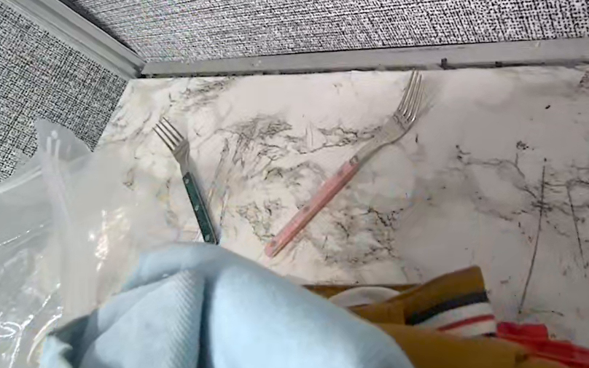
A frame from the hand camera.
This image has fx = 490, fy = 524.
What is the depth value of the spot at pixel (x=208, y=162)? Measure in inches. Answer in a sentence.
Answer: That's 24.9 inches.
Is the spot at pixel (x=332, y=274) or is the spot at pixel (x=187, y=62) the farther one from the camera? Answer in a sentence.
Answer: The spot at pixel (x=187, y=62) sits farther back.
Compute the depth of the spot at pixel (x=464, y=159) in camera coordinates. Measure in inches. Tell me briefly.
Answer: 15.4 inches from the camera.
Guess how far the spot at pixel (x=227, y=157) is from the lens. Measure in inches. Answer in a sentence.
Answer: I'd estimate 24.0 inches.
Would the spot at pixel (x=582, y=94) be farther from the viewpoint than the spot at pixel (x=14, y=71)?
Answer: Nope
How far do you reckon the spot at pixel (x=227, y=157) is from the spot at pixel (x=14, y=71)? Measure in inches. Tell me briefly.
Answer: About 16.8 inches apart.
Q: distance between the spot at pixel (x=332, y=274) and the spot at pixel (x=464, y=159)? Measure in inches. Tell me briefly.
Answer: About 5.9 inches apart.
